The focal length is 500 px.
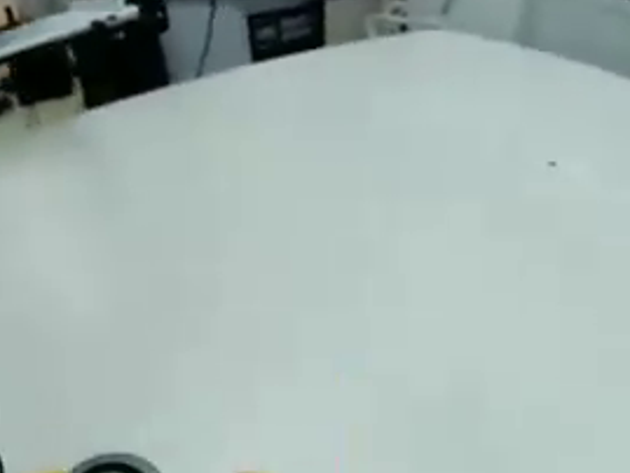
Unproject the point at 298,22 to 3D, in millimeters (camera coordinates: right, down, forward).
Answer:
(-27, -979, 2146)

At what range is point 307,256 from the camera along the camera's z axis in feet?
1.01

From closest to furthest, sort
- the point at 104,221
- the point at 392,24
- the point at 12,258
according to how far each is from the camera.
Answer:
the point at 12,258 < the point at 104,221 < the point at 392,24

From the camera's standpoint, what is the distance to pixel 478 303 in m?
0.27

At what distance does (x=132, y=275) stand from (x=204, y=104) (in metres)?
0.34

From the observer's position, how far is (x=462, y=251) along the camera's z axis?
0.32m

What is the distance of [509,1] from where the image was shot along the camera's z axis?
61.25 inches

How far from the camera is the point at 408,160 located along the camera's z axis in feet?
1.42

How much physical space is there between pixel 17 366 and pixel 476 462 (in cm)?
22.4

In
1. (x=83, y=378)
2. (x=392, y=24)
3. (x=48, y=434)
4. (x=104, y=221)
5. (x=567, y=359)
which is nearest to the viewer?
(x=48, y=434)

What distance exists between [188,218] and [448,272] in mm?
182

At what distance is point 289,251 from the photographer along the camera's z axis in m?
0.31

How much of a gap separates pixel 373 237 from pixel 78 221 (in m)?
0.21

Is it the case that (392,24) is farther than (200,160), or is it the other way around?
(392,24)

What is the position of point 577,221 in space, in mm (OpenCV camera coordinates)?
(211, -11, 352)

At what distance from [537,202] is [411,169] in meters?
0.11

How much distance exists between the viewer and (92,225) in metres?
0.33

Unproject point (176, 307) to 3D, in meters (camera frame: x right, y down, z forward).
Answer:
(-0.075, 0.040, 0.262)

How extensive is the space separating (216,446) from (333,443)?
0.159 feet

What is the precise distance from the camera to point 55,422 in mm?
187

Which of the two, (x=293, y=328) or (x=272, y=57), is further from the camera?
(x=272, y=57)

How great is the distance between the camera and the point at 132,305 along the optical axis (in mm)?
261

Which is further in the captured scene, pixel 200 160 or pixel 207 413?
pixel 200 160
